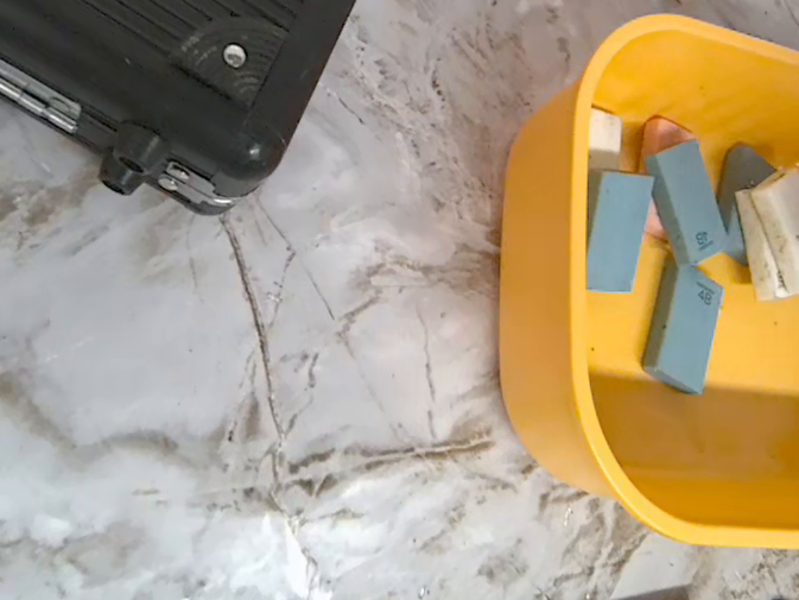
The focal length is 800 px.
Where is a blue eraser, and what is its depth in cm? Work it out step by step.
Location: (689, 305)
Edge pixels: (671, 387), (695, 268)
Apparent span = √((695 - 671)² + (387 - 268)²) = 121 px
Actual span ≈ 4.6 cm
Depth = focal length · actual span / apparent span = 800 · 4.6 / 121 = 30.4 cm
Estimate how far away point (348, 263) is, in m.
0.284
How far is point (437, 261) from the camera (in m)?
0.297
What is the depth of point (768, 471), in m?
0.333
